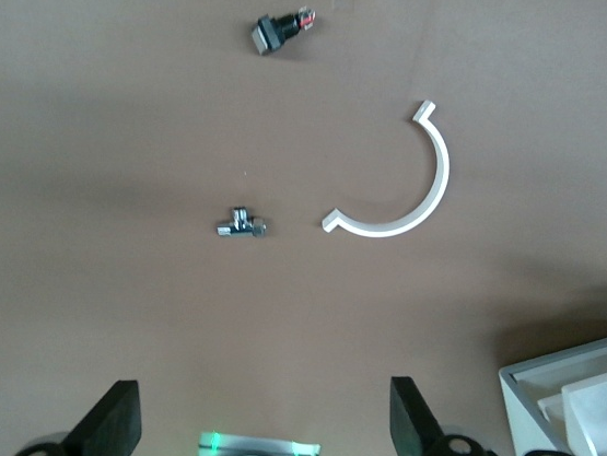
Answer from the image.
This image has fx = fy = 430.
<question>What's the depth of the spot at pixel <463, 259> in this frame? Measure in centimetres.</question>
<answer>approx. 57.5 cm</answer>
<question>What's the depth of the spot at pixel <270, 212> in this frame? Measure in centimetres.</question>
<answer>approx. 53.6 cm</answer>
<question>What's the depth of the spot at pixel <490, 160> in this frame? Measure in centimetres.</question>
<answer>approx. 52.6 cm</answer>
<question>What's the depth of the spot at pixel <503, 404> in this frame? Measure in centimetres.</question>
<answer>approx. 67.2 cm</answer>
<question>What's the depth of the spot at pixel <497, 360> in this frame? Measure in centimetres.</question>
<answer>approx. 64.1 cm</answer>
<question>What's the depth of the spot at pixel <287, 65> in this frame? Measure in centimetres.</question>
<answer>approx. 47.3 cm</answer>
